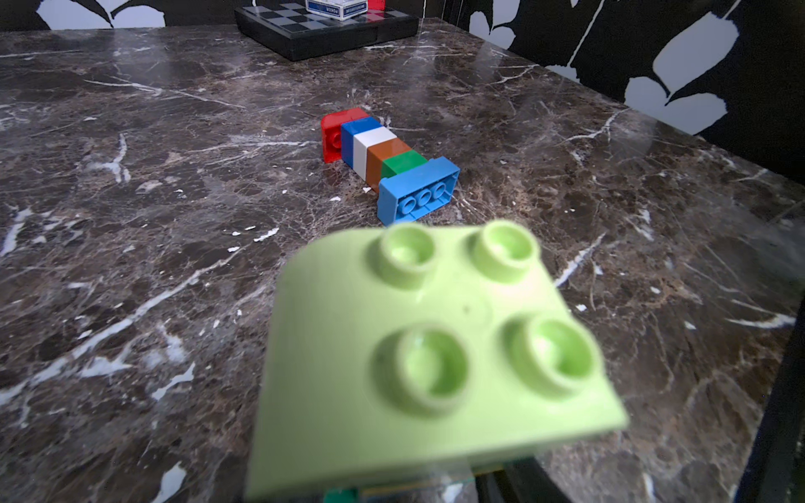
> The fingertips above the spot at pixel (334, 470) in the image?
yes
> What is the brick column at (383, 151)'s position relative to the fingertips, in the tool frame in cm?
left 0.9, up 4.9, forward 16.3
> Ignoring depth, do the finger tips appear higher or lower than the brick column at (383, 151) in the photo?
lower
